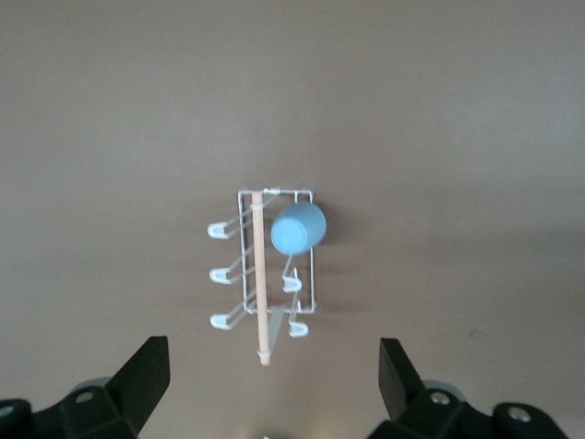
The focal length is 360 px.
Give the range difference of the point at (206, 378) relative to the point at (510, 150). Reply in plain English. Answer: It's 137 mm farther away.
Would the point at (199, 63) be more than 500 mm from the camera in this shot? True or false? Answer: True.
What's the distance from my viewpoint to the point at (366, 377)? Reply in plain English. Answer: 692 mm or so.
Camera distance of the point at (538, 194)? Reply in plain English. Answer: The depth is 601 mm.
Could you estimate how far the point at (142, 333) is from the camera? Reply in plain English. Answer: Estimated at 728 mm.
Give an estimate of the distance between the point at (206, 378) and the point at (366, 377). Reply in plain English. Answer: Somewhere around 326 mm.
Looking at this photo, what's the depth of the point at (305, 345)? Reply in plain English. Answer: It's about 695 mm away.
